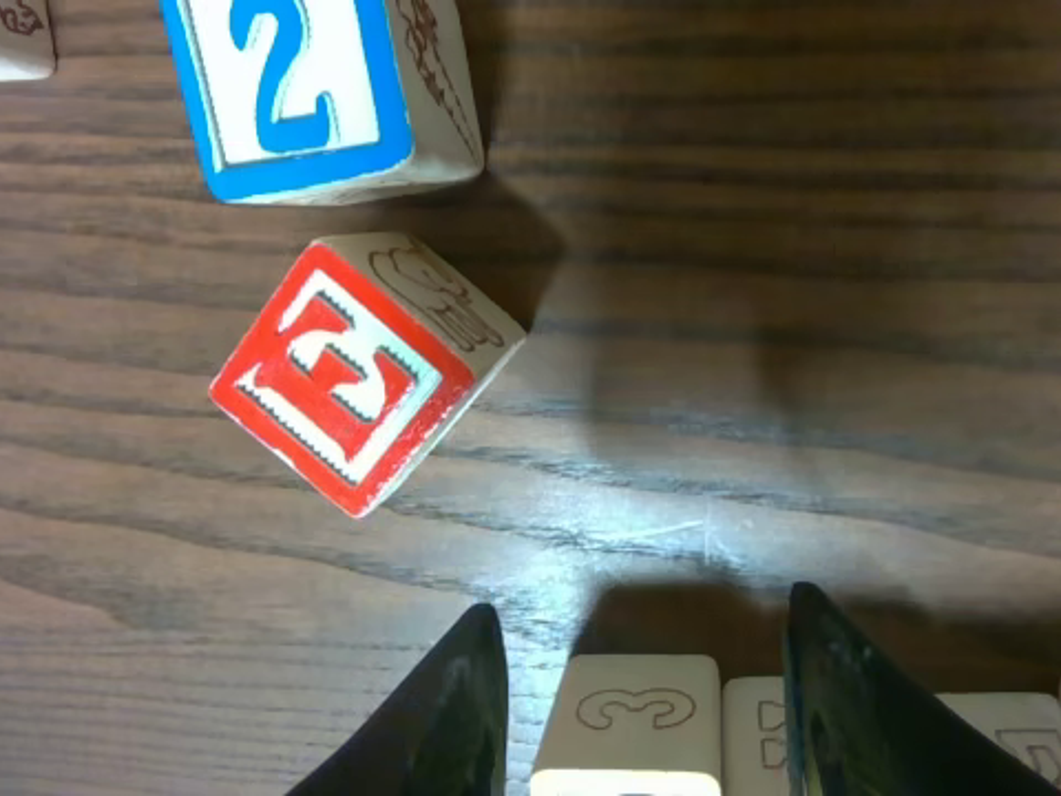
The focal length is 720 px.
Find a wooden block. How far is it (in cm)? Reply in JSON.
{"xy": [635, 721], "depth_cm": 11.9}
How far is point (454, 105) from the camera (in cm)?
10.8
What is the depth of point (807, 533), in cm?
12.8
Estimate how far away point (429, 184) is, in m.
0.111
